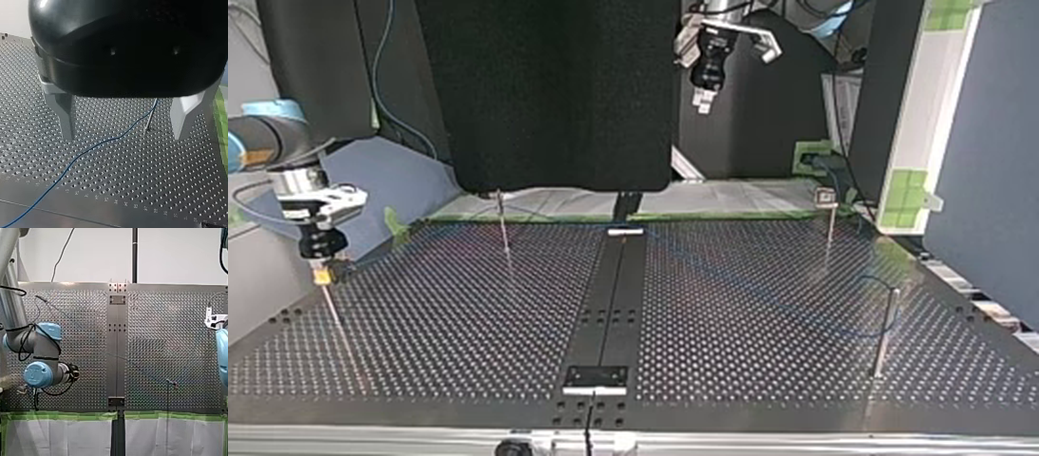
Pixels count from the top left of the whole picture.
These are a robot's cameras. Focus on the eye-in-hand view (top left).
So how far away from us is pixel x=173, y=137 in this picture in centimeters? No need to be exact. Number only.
78

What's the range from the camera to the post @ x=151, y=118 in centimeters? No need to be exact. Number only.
77

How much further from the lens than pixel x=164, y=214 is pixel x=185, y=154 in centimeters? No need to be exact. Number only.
16

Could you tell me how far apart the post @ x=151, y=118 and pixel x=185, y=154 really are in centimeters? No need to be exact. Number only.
13

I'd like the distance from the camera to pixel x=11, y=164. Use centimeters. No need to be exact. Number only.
59

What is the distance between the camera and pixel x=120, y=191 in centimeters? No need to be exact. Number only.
59

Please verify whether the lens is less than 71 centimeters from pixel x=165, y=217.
yes

